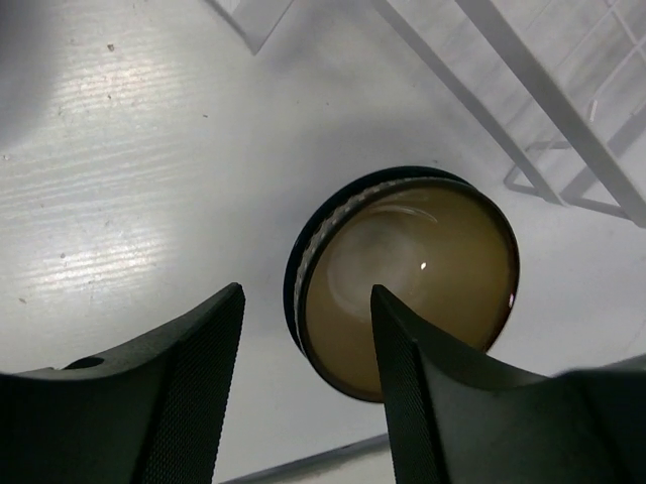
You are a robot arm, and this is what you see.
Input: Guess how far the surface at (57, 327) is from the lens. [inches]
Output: 8.7 inches
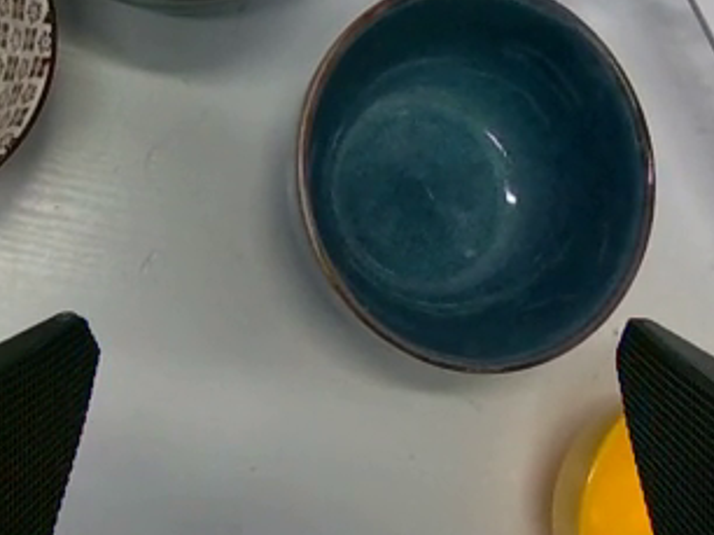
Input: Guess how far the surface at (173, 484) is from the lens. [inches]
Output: 13.3 inches
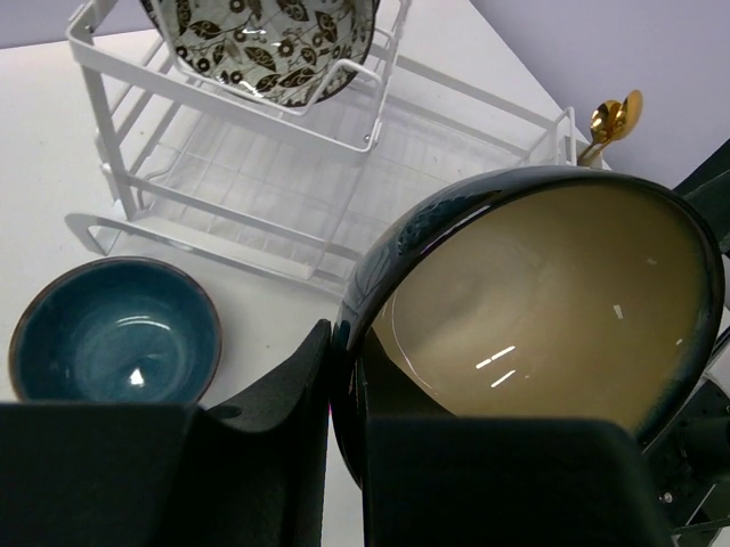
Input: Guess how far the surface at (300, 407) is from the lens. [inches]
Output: 3.1 inches
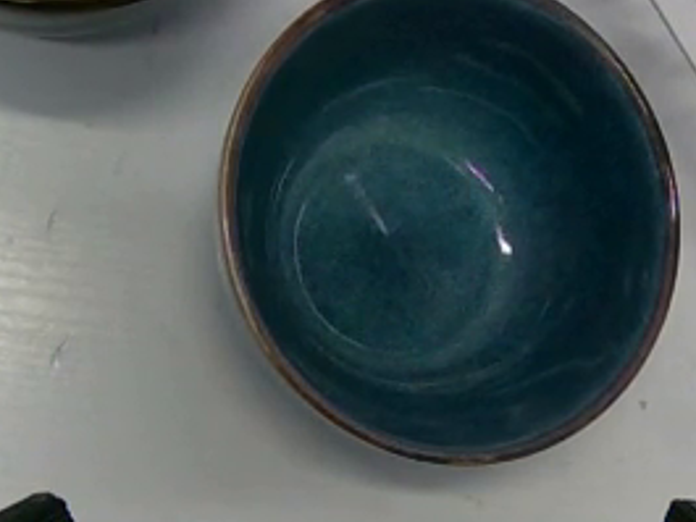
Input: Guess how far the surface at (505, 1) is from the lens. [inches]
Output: 12.1 inches
